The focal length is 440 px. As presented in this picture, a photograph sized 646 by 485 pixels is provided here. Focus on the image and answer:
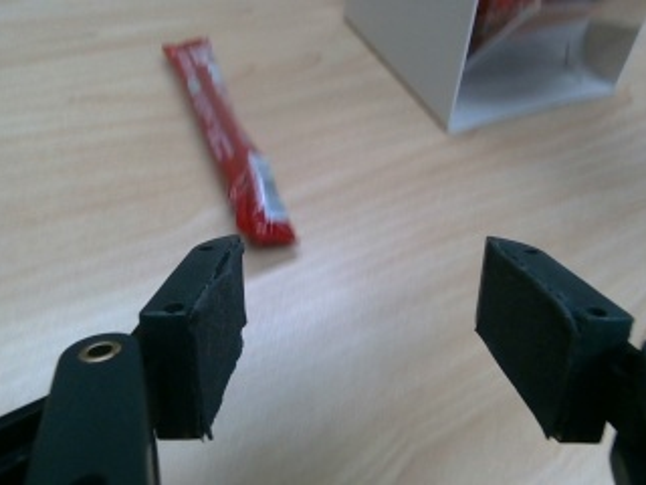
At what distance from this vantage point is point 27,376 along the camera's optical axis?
139mm

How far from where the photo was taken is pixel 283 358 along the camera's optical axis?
0.153 meters

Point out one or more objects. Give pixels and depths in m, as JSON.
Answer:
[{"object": "red sachet", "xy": [227, 142], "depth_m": 0.196}]

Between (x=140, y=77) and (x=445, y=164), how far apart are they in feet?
0.553

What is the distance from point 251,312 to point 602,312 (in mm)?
117

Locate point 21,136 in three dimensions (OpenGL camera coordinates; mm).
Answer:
(-139, 49, -199)

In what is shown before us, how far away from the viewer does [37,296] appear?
15.5 cm

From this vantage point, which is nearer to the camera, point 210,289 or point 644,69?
point 210,289

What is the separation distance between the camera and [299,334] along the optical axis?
15.9 centimetres

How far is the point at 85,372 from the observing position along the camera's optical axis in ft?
0.202

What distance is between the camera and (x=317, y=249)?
0.182m

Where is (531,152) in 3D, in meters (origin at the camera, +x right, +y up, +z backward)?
(0.113, 0.049, -0.238)

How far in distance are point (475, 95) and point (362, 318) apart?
0.166 m

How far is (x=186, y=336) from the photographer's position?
0.229ft

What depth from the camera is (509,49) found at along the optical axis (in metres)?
0.292

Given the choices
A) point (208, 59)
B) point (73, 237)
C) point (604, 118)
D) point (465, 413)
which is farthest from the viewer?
point (604, 118)

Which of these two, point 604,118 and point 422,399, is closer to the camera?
point 422,399

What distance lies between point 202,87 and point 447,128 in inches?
5.10
